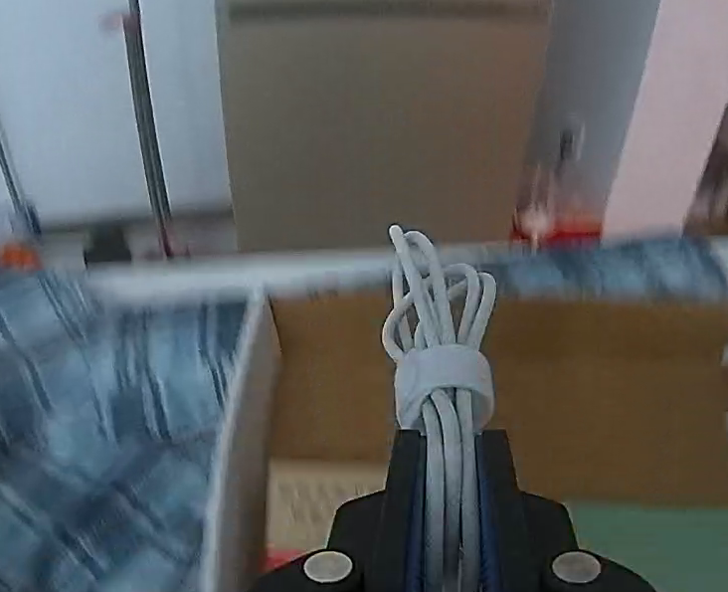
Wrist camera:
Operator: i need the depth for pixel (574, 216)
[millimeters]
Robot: Pixel (574, 216) is at a depth of 1322 mm.
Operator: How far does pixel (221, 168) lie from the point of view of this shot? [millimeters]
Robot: Pixel (221, 168) appears at a camera distance of 1544 mm.
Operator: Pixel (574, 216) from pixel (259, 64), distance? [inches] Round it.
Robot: Pixel (574, 216) and pixel (259, 64) sit about 31 in from each other.
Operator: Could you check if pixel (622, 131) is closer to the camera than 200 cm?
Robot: yes
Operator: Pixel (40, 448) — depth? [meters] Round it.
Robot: The range from the camera to pixel (40, 448) is 0.24 m.
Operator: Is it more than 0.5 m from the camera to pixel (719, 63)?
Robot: yes
